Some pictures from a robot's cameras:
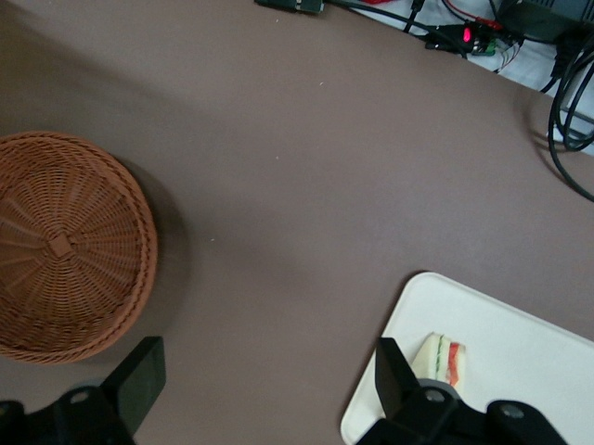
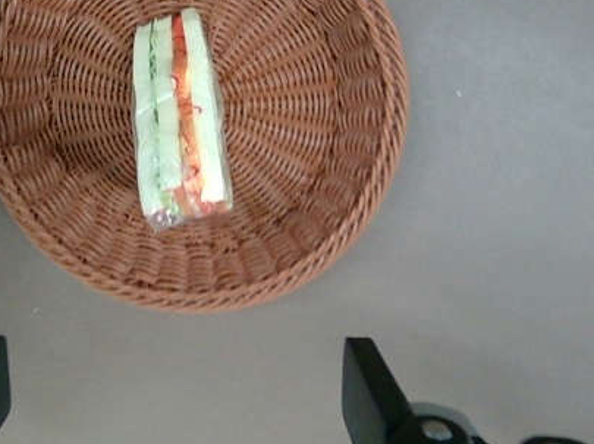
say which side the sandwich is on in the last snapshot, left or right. left
